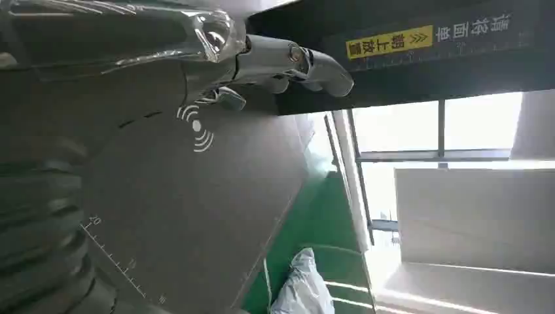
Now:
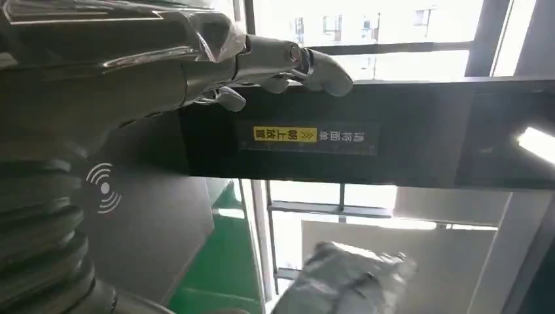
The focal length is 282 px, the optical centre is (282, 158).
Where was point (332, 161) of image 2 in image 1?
[455, 68]
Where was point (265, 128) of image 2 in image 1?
[360, 41]
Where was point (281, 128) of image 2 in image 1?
[382, 36]
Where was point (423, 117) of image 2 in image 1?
out of view
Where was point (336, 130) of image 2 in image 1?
[461, 22]
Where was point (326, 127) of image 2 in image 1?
[445, 21]
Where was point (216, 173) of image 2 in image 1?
[306, 109]
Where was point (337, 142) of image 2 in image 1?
[464, 38]
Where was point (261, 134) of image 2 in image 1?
[356, 49]
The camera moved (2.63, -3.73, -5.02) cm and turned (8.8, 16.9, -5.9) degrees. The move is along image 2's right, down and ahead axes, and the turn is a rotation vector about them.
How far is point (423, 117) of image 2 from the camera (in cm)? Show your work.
Match in image 1: out of view, so can't triangulate
Depth by eye ≈ 35.5 cm
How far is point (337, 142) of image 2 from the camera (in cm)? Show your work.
Match in image 1: (464, 38)
Lens distortion: small
Without the rotation = (464, 38) rotated by (-8.8, -16.9, 5.9) degrees = (365, 110)
Shift in y = 110 - 142 = -32 px
Pixels from centre = 110 - 158 = -48 px
Depth = (focal length * move down - pixels from centre * move ahead) / shift = (282 * (-3.73) - (-48) * (-5.02)) / (-32) = (-1051.86 - 240.96) / (-32) = -1292.82 / (-32) = 40.4 cm
